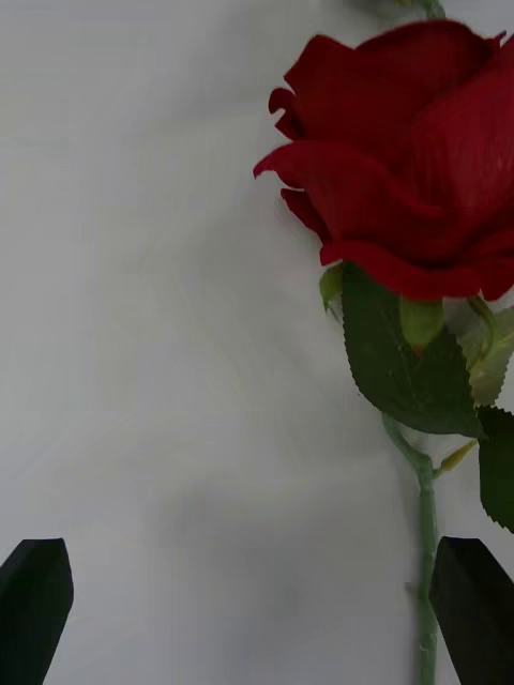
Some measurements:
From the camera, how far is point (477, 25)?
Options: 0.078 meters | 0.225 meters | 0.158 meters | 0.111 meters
0.158 meters
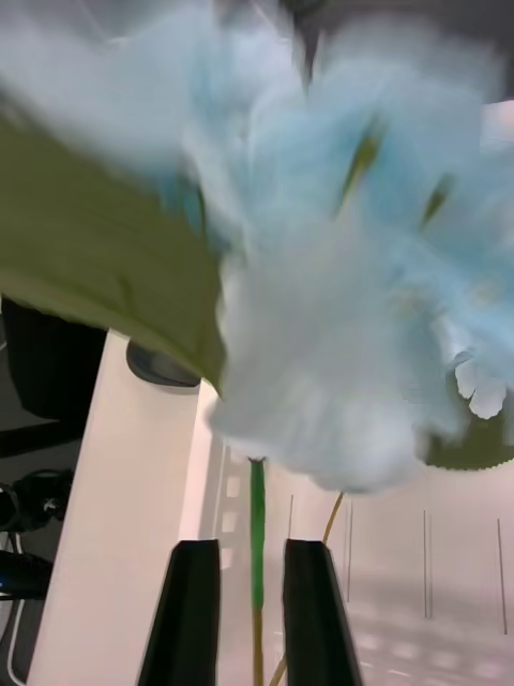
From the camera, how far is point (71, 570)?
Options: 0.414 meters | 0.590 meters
0.414 meters
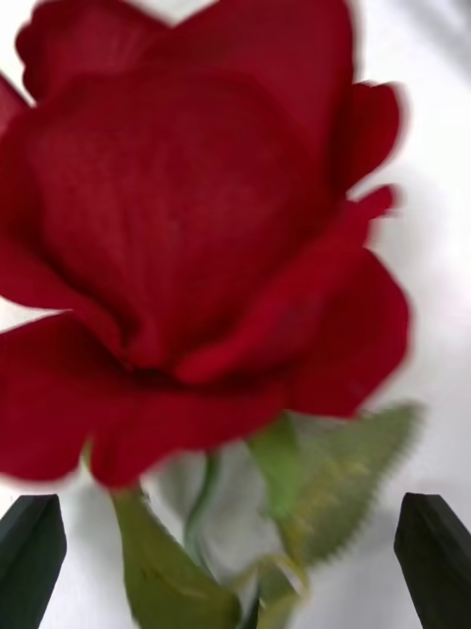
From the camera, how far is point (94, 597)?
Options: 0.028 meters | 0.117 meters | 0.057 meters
0.117 meters
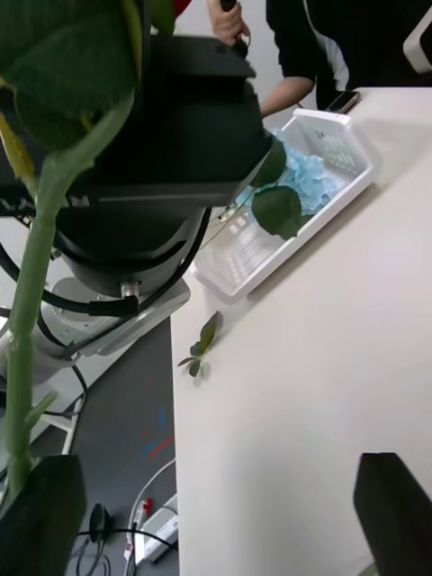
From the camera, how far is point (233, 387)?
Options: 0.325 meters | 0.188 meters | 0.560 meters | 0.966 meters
0.560 meters
